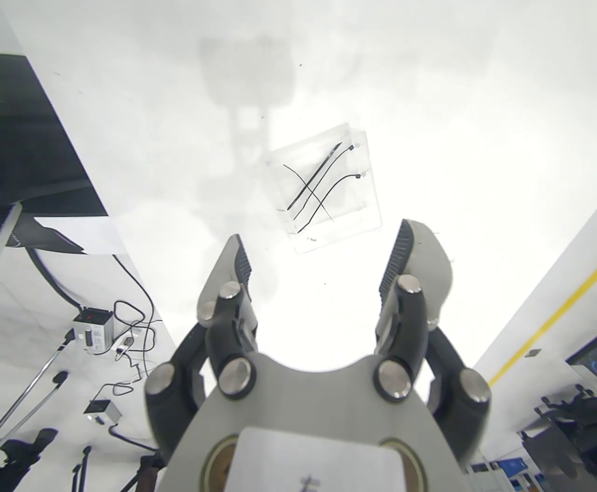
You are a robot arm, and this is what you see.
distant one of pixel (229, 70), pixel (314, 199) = pixel (314, 199)
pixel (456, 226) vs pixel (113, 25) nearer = pixel (113, 25)
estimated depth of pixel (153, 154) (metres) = 0.188
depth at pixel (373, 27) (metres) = 0.161
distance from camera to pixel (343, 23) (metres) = 0.158
